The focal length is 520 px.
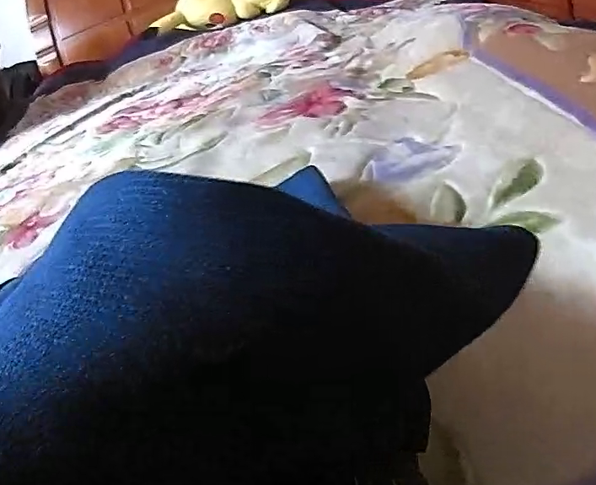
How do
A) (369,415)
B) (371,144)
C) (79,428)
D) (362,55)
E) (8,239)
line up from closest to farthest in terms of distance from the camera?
1. (79,428)
2. (369,415)
3. (371,144)
4. (8,239)
5. (362,55)

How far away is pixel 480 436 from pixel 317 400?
12.2 cm

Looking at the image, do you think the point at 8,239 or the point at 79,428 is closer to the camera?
the point at 79,428

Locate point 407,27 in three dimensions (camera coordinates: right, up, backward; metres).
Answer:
(0.182, 0.363, -0.807)

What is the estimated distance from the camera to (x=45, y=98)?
5.145 ft

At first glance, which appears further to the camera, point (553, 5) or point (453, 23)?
point (553, 5)

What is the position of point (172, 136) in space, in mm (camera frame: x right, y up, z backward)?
(-177, 154, -718)

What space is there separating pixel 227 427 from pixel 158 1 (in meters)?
1.946

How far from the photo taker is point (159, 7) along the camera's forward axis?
172.5 cm

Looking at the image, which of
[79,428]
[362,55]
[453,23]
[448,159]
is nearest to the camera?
[79,428]

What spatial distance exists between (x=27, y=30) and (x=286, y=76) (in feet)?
5.239

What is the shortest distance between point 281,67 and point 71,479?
98.8cm

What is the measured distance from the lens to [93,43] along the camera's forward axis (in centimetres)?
177.2

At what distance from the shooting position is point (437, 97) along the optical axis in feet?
1.759

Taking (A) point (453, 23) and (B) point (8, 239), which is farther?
(A) point (453, 23)

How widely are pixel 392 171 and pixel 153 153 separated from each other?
37.8 cm

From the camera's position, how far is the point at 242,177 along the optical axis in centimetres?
49.4

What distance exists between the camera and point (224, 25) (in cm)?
155.8

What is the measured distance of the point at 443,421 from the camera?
0.192 meters

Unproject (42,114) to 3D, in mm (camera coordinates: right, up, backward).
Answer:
(-794, 420, -1463)

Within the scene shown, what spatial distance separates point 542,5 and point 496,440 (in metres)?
1.063

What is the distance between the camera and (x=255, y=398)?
8.1cm

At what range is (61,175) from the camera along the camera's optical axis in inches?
29.80
